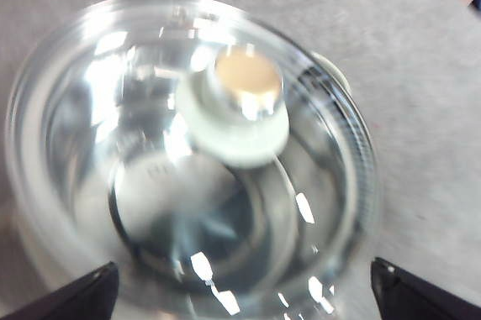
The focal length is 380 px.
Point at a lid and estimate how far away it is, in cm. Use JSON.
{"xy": [269, 196], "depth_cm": 36.9}
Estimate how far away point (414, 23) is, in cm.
67.4
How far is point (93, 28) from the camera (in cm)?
25.8
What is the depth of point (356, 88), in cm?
54.6
